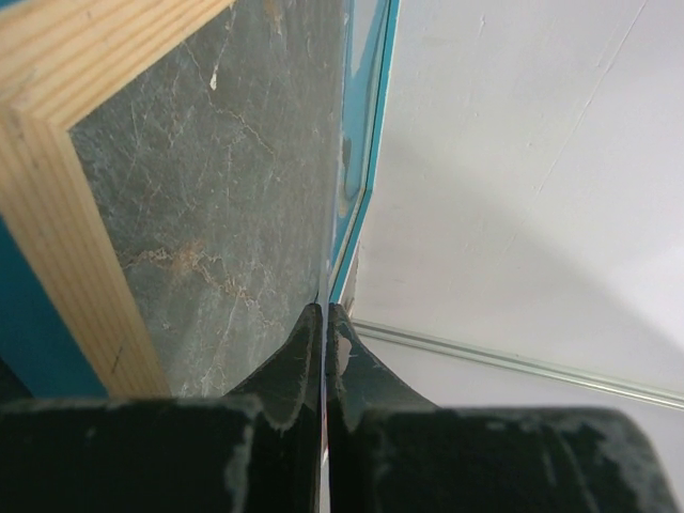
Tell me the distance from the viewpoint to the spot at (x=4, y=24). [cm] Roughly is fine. Roughly 5 centimeters.
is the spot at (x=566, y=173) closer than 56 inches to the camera yes
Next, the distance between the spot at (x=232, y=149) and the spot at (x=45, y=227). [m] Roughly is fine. Around 0.11 meters.
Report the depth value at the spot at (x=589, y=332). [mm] The depth is 874 millimeters.
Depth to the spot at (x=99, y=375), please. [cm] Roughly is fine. It's roughly 8 centimeters from the lens.
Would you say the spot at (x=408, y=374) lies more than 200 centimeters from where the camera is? no
